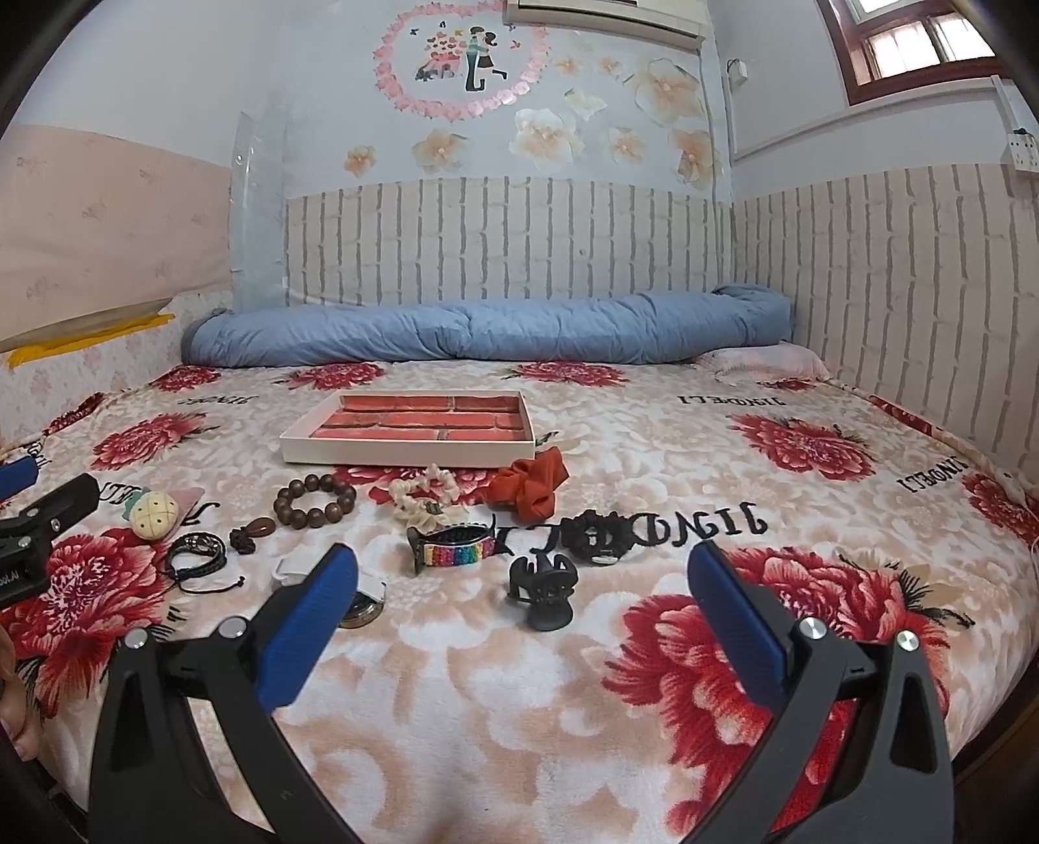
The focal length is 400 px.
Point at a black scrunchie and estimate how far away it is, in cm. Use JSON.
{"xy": [611, 532], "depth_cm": 33.7}
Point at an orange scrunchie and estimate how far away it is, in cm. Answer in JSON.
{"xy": [528, 485], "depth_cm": 36.0}
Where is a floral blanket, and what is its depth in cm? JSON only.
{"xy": [438, 722], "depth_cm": 16.2}
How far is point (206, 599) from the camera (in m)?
0.214
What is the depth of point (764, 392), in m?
0.847
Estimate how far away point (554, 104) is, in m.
1.178
